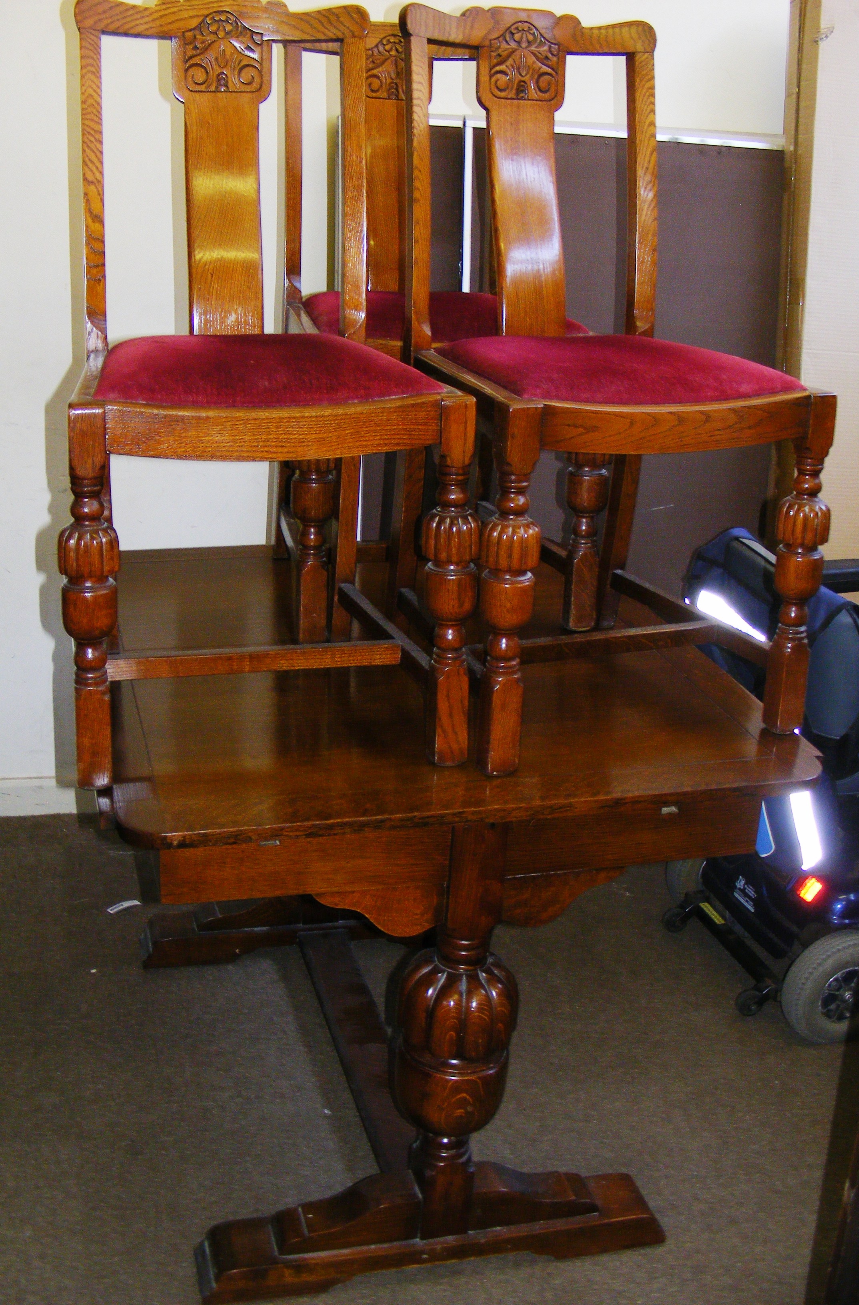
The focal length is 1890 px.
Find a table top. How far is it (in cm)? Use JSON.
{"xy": [379, 726], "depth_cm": 220.9}
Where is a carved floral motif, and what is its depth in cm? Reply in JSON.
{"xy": [223, 55], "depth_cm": 241.2}
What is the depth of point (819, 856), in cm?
264.0
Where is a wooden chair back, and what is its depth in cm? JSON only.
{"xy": [378, 153], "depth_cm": 291.8}
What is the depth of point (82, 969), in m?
2.822
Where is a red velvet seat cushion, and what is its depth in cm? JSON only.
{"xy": [615, 370], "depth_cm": 215.1}
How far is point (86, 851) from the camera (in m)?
3.204
